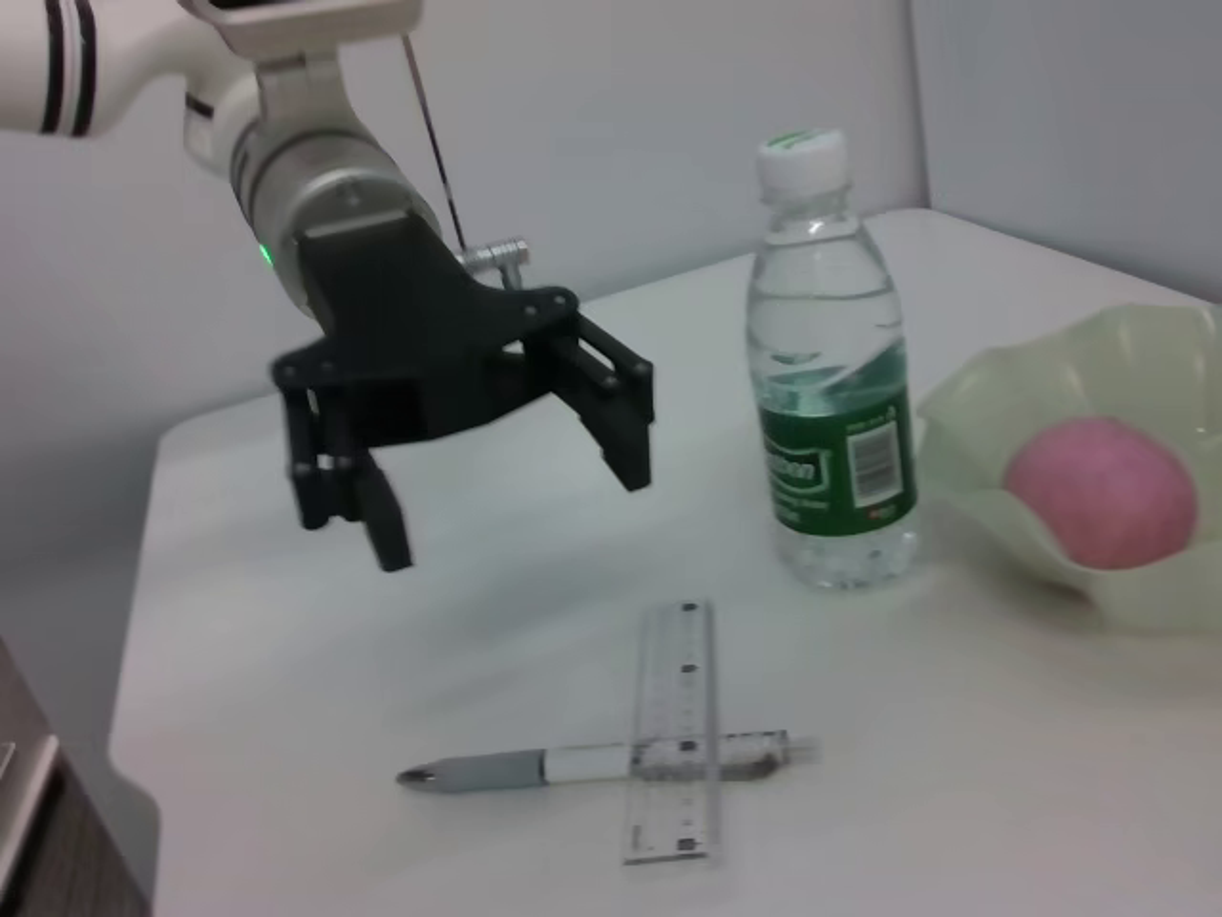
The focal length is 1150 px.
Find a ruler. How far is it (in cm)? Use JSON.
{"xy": [673, 822], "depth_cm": 37.5}
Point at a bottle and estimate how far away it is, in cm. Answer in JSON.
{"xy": [825, 325], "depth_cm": 42.3}
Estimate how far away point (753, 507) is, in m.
0.546
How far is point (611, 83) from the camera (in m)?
0.826
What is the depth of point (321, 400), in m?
0.340
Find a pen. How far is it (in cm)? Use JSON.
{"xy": [753, 755], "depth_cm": 38.6}
